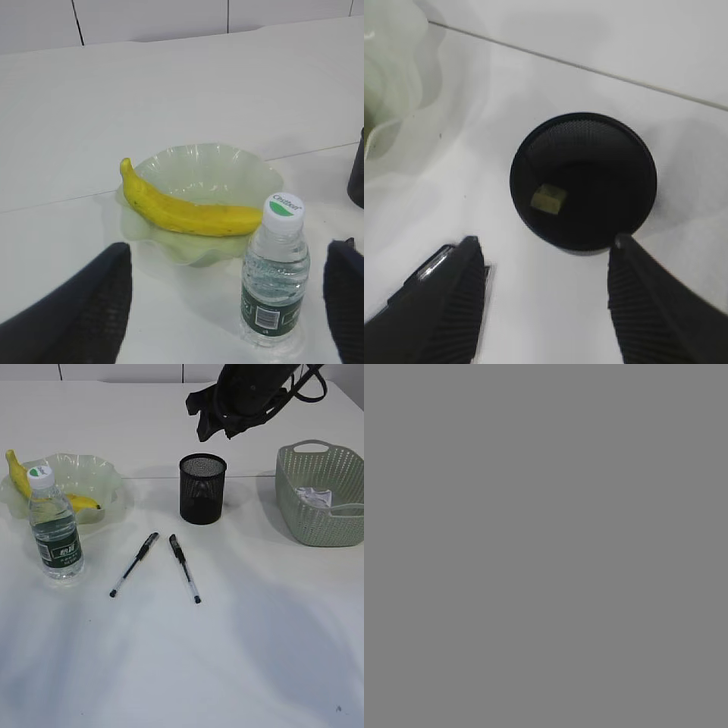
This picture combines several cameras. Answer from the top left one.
> Tell me the width of the bottle at <274, 281> in the real world.
Probably around 5.6 centimeters.
> Tell me the distance from the viewpoint to the bottle at <274, 281>.
Maybe 31.8 centimeters.
